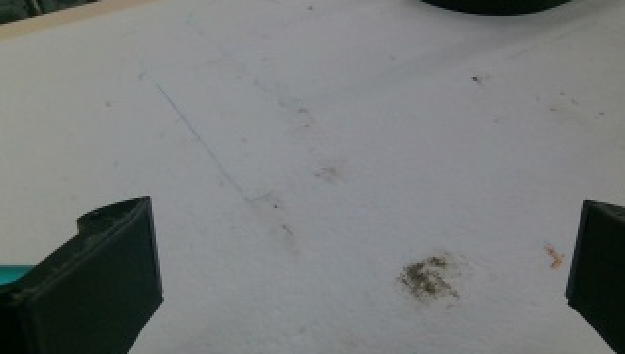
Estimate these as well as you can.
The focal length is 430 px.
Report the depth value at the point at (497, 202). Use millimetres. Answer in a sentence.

The distance between the lens and the point at (497, 202) is 200 millimetres.

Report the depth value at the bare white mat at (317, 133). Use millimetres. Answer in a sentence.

The distance between the lens and the bare white mat at (317, 133) is 240 millimetres.

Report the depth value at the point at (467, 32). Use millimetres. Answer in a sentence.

The distance between the lens and the point at (467, 32) is 322 millimetres.

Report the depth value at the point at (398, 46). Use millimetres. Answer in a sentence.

The distance between the lens and the point at (398, 46) is 309 millimetres.

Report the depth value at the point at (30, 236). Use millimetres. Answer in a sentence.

The distance between the lens and the point at (30, 236) is 194 millimetres.

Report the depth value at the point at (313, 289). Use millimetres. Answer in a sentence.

The distance between the lens and the point at (313, 289) is 170 millimetres.

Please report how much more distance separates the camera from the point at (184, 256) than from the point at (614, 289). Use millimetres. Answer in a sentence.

The depth gap between the point at (614, 289) and the farther point at (184, 256) is 102 millimetres.

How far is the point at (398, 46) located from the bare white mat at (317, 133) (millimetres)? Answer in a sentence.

The bare white mat at (317, 133) lies at a distance from the point at (398, 46) of about 114 millimetres.

